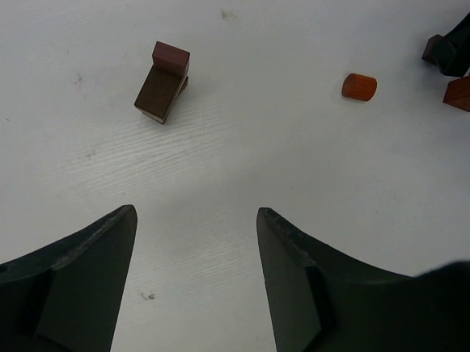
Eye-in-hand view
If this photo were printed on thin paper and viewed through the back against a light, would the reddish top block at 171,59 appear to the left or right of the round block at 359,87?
Right
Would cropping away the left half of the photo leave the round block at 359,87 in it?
Yes
